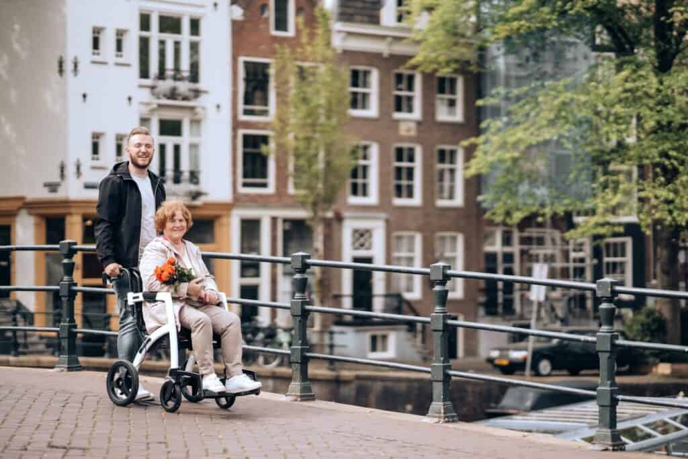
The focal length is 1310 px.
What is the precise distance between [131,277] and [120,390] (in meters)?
0.77

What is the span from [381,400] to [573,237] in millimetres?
7216

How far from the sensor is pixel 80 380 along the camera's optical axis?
407 inches

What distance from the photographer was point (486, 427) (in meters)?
8.80

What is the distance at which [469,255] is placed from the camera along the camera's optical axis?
43.5 metres

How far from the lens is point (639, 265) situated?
45.8 meters

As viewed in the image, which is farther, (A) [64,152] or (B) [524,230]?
(B) [524,230]

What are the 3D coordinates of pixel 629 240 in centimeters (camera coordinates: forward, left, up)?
(4572, -1001, -38)

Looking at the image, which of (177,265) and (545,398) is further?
(545,398)

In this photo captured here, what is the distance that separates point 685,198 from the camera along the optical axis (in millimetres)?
31844

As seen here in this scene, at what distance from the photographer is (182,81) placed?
38281 mm

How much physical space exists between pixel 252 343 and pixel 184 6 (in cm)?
1059

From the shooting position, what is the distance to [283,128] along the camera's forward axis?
3753 cm

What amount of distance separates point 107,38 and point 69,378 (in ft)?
91.8

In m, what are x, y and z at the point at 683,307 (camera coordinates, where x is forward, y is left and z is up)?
(41.03, -10.68, -2.45)

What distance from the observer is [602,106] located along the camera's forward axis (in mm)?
32438

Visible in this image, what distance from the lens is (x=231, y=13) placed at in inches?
1544

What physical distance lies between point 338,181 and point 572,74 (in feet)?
26.9

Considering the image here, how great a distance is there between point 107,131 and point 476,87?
13.1 metres

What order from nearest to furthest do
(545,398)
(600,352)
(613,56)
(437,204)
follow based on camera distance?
1. (600,352)
2. (545,398)
3. (613,56)
4. (437,204)

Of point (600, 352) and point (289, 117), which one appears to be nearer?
point (600, 352)

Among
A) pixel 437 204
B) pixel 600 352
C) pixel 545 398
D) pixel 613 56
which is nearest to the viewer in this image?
pixel 600 352

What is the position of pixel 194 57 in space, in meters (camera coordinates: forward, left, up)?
(38.78, 4.44, 5.11)
